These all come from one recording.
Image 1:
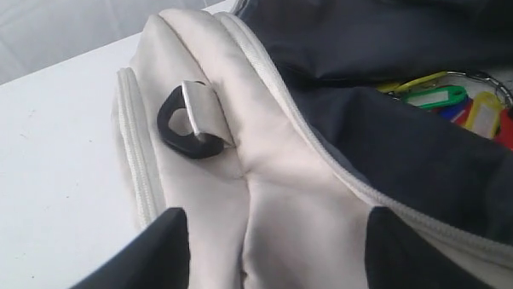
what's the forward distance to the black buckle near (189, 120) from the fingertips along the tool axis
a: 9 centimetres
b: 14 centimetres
a: 9 centimetres
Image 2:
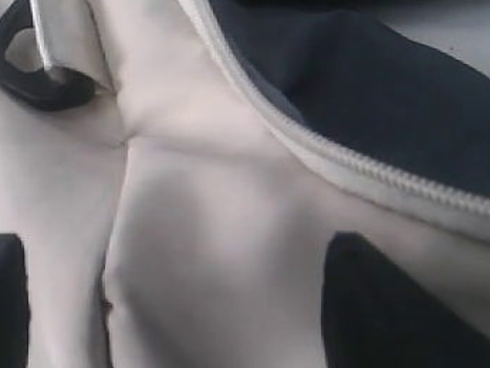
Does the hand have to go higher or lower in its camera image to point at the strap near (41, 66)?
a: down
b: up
b: up
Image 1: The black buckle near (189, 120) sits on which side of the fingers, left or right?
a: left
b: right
a: left
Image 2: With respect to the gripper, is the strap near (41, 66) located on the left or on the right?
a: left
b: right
a: left
